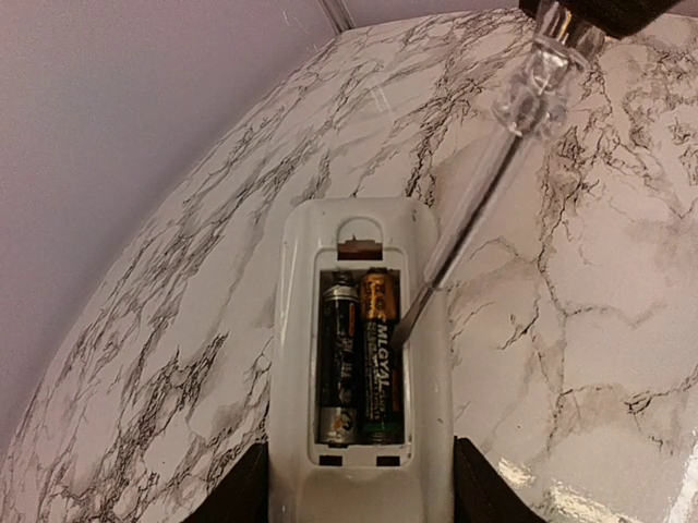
Okay, point (414, 290) versus point (77, 83): which one's closer to the camera? point (414, 290)
Point (443, 399) is it farther from camera than point (108, 466)? (yes/no) no
What's the depth to the remote control at (300, 328)? Round it. Spell it out. nine centimetres
Compute the depth of point (374, 69) in camera coordinates. Round it. Spell it out. forty-three centimetres
need distance the remote control at (300, 328) to point (414, 290)
Round it. Spell it out. three centimetres
